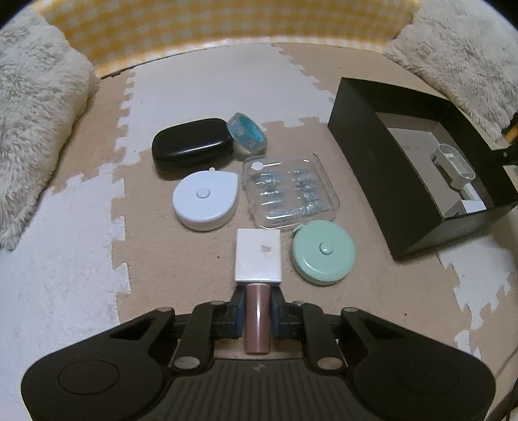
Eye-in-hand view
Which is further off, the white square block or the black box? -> the black box
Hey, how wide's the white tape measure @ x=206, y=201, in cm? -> ~5.3 cm
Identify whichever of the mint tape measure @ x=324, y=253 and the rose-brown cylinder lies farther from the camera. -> the mint tape measure
